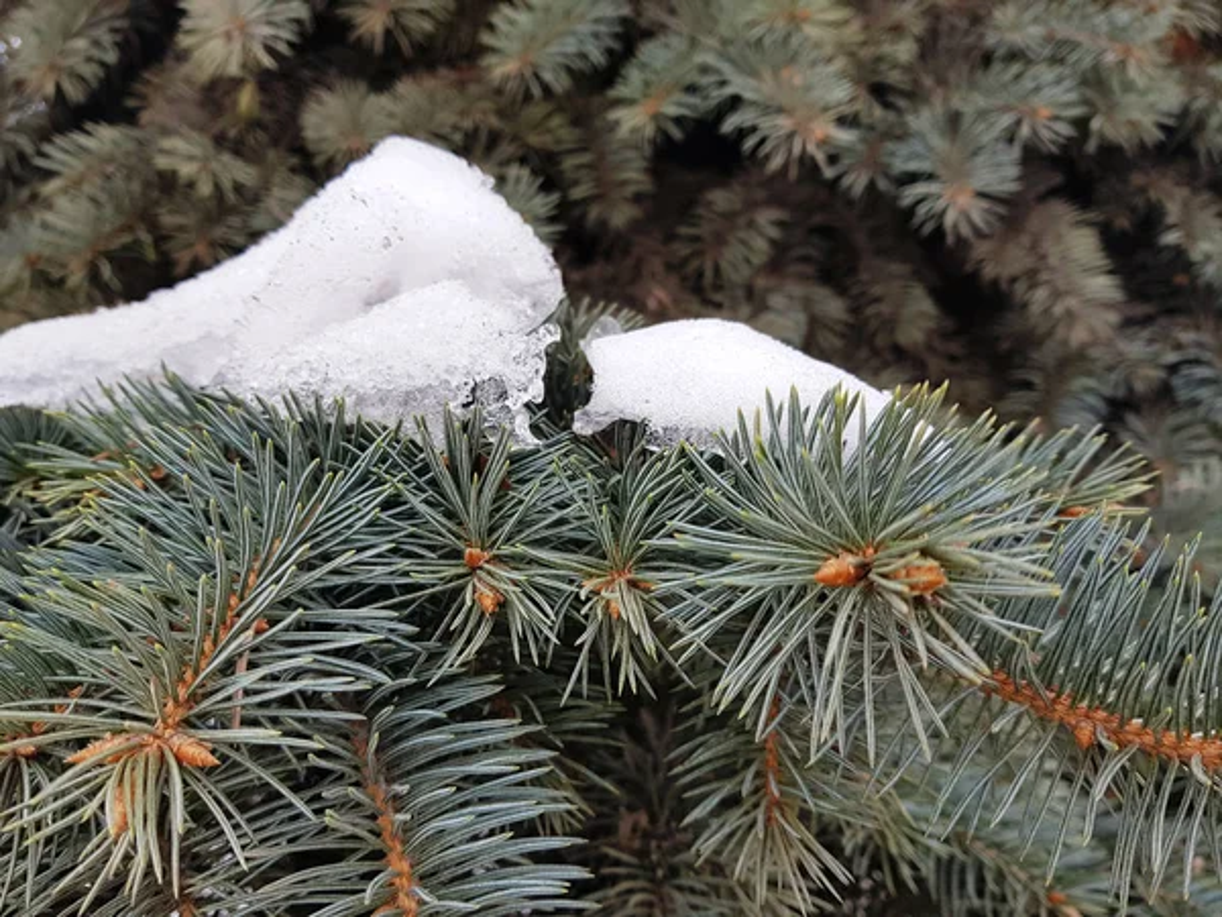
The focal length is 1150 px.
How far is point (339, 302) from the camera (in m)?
0.25
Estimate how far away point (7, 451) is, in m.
0.26
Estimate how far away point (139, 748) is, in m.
0.17
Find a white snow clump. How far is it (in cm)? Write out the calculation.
Pixel: (703, 380)
Endpoints: (597, 380), (886, 396)
Size in pixels = √((886 − 597)² + (396 − 380)²) = 289 px
Physical size ≈ 5.6 cm
Distance = focal length × physical size ÷ size in pixels = 1150 × 5.6 ÷ 289 = 22.3 cm
